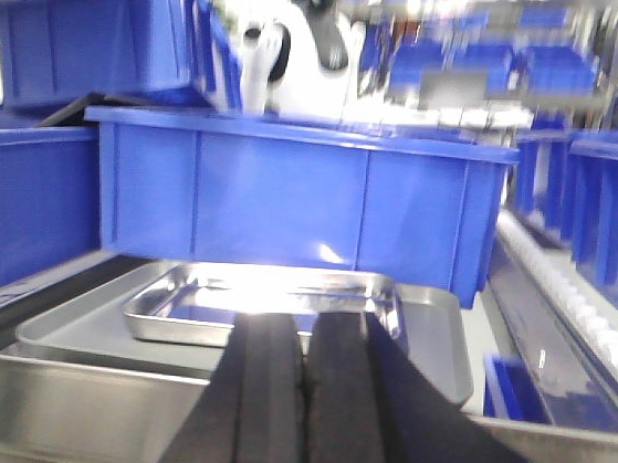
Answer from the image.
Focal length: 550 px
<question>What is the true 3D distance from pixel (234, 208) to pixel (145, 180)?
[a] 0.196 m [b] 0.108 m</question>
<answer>b</answer>
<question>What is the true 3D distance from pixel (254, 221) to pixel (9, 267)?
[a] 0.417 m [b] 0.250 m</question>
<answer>b</answer>
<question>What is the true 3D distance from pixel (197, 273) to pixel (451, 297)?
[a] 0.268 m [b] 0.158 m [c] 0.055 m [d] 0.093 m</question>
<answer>a</answer>
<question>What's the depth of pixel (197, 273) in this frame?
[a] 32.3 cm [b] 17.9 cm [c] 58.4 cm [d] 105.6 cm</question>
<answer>c</answer>
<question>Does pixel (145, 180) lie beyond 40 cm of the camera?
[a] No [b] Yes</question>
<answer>b</answer>
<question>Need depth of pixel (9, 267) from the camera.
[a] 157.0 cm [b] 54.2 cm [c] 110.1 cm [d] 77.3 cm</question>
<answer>b</answer>
